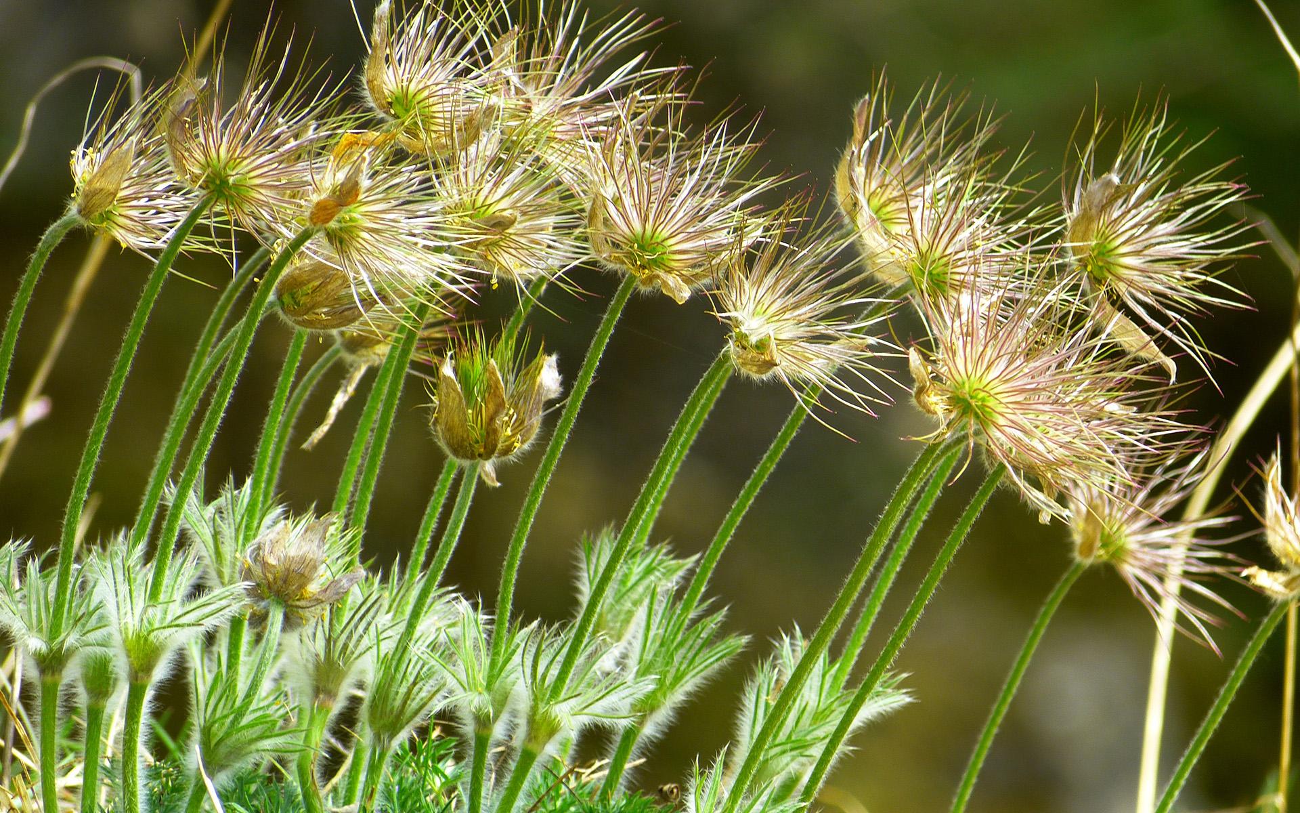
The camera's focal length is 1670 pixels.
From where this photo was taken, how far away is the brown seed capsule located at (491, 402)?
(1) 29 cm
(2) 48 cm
1
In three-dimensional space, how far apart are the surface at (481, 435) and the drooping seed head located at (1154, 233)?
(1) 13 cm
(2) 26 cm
1
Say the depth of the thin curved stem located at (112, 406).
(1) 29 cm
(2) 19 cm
1
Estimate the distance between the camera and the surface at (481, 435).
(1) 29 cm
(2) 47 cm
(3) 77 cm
1
